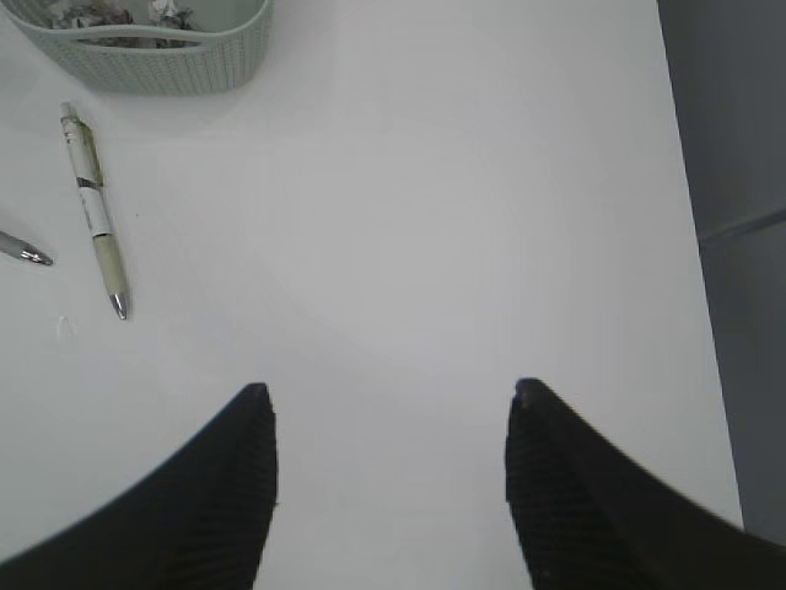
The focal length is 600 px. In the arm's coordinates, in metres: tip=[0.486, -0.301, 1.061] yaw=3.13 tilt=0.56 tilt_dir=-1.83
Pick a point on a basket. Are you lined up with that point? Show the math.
Basket: at (219, 60)
Where the gripper would land: (319, 358)
Error right in the image ≈ -0.062 m
Error up in the image ≈ 0.180 m
Image right, in the arm's axes = (cos(yaw), sin(yaw)) = (cos(3.13), sin(3.13)) = (-1.000, 0.012)
Image up, in the arm's axes = (-sin(yaw), cos(yaw)) = (-0.012, -1.000)
Move = error right · image right + error up · image up = -0.062 · (-1.000, 0.012) + 0.180 · (-0.012, -1.000) = (0.060, -0.181) m
Goal = tip + move = (0.486, -0.301) + (0.060, -0.181) = (0.546, -0.482) m
Distance to move = √(0.060² + (-0.181)²) = 0.191 m
Lined up (within 0.02 m)? 0.191 ≥ 0.02, so no
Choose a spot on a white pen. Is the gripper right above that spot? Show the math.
White pen: at (80, 141)
Where the gripper would land: (319, 358)
Error right in the image ≈ -0.154 m
Error up in the image ≈ 0.142 m
Image right, in the arm's axes = (cos(yaw), sin(yaw)) = (cos(3.13), sin(3.13)) = (-1.000, 0.012)
Image up, in the arm's axes = (-sin(yaw), cos(yaw)) = (-0.012, -1.000)
Move = error right · image right + error up · image up = -0.154 · (-1.000, 0.012) + 0.142 · (-0.012, -1.000) = (0.152, -0.144) m
Goal = tip + move = (0.486, -0.301) + (0.152, -0.144) = (0.638, -0.445) m
Distance to move = √(0.152² + (-0.144)²) = 0.209 m
Lined up (within 0.02 m)? 0.209 ≥ 0.02, so no
